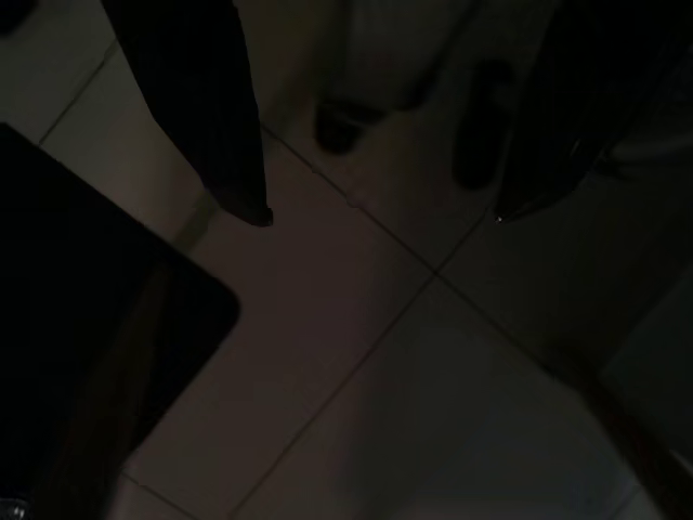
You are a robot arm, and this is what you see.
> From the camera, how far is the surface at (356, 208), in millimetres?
~669 mm
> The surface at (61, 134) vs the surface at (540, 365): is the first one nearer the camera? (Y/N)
Y
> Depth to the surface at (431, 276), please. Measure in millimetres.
~702 mm
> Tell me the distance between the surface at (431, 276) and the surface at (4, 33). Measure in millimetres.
~708 mm
